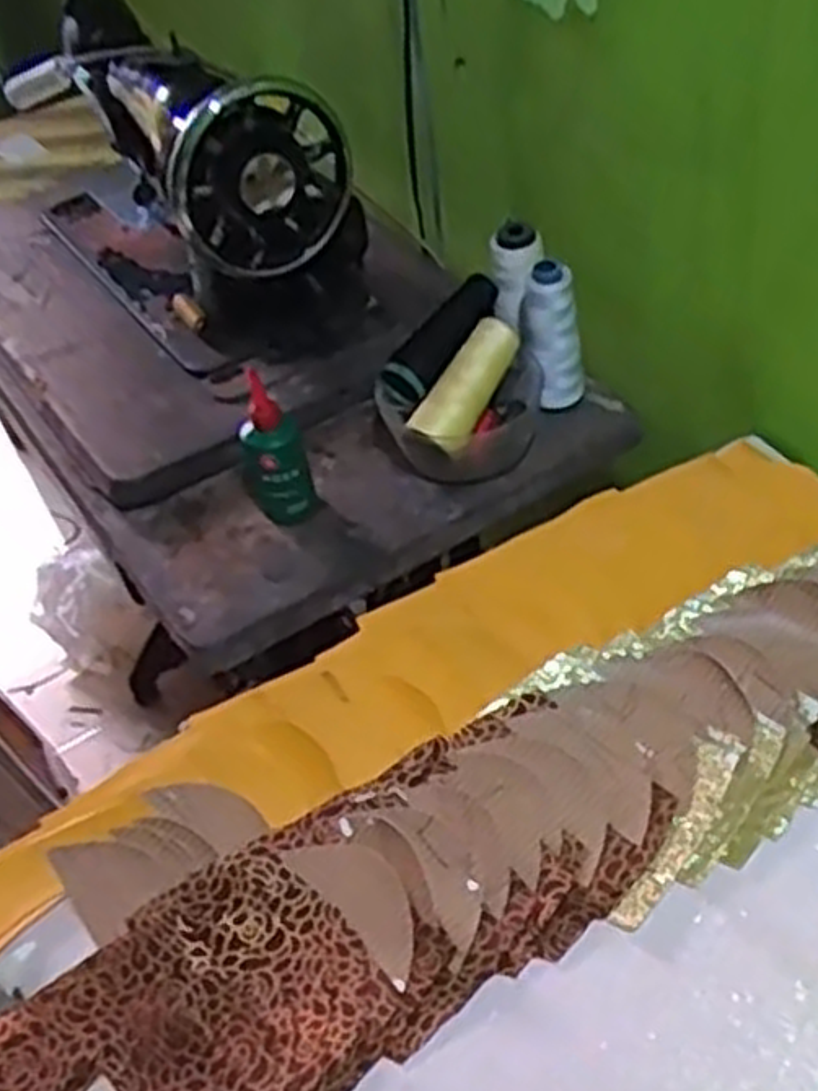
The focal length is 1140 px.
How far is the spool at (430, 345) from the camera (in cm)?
85.0
